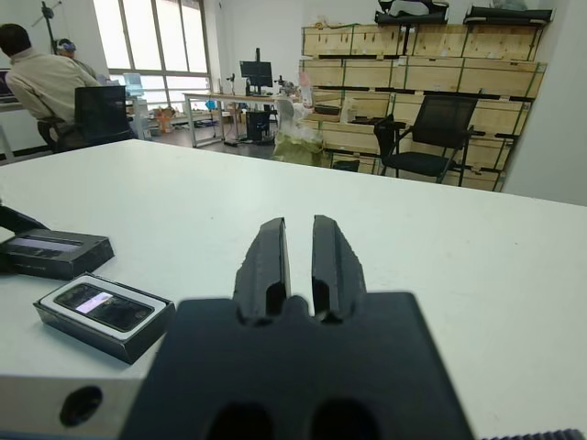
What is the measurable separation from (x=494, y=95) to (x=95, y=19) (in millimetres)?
4926

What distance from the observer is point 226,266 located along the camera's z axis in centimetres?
31.1

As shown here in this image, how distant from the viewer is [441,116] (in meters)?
2.148

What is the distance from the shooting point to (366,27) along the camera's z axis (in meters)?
2.602

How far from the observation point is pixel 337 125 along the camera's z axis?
2.655 metres

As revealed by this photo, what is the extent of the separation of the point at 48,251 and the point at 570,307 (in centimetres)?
53.5

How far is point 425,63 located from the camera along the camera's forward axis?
7.443 ft

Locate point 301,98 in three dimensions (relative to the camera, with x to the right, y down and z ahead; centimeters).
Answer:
(-2.1, -151.1, 300.2)

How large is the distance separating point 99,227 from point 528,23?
10.231ft

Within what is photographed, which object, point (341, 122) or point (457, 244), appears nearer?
point (457, 244)

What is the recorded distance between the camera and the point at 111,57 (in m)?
3.941

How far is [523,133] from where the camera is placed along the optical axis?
2.061 metres

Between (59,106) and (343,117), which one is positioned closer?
(59,106)

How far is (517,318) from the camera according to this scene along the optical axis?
0.251 metres

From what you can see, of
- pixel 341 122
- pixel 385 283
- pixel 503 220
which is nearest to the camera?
pixel 385 283

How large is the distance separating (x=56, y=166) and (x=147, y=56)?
16.511ft

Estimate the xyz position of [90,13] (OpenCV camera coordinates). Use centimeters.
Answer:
(-285.3, -297.9, 349.6)
